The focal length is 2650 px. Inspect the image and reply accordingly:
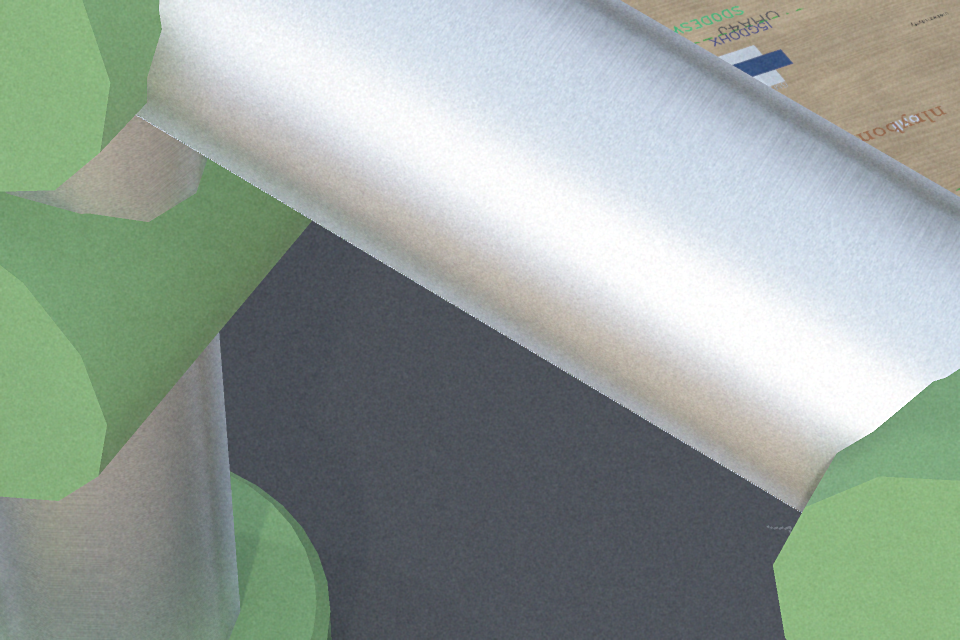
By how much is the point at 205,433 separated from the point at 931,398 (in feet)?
0.81

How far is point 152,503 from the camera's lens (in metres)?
0.71

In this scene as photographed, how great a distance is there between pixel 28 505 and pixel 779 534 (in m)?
0.27

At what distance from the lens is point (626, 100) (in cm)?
53.9

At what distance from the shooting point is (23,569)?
723mm

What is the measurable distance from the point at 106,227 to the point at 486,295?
0.11 metres

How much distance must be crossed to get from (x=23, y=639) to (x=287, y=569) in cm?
8.9

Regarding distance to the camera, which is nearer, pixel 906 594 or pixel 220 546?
pixel 906 594

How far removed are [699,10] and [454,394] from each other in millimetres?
1214

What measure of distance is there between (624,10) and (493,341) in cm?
36.1

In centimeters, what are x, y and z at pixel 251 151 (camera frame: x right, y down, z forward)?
(-4.8, -3.6, 56.0)

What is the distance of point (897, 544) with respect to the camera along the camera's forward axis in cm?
52.1

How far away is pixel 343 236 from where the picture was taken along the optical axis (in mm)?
568

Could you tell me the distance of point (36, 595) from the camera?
730mm

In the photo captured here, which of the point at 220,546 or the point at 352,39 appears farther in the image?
the point at 220,546

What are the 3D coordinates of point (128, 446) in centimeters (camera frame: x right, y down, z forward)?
(-9.1, 3.3, 68.6)

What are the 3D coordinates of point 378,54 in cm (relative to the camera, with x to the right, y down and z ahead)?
(-2.1, -5.4, 54.1)

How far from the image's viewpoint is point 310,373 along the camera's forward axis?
2.963 feet

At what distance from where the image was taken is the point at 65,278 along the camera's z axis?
2.003 feet

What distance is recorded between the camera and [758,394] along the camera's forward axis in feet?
1.76
